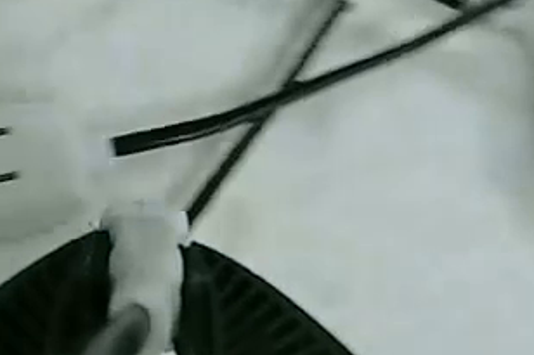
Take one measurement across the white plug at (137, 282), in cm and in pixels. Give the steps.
Real span ~ 1.2 cm
Endpoints: (111, 282), (182, 282)
Span in the image = 182 - 111 = 71 px
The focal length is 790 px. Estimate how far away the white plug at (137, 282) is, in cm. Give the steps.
Distance = focal length * real span / span in the image = 790 * 1.2 / 71 = 13.4 cm
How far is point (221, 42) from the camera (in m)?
0.225
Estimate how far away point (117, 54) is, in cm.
22.3
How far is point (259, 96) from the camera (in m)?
0.219
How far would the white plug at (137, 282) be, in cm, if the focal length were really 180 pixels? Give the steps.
Distance = focal length * real span / span in the image = 180 * 1.2 / 71 = 3.0 cm
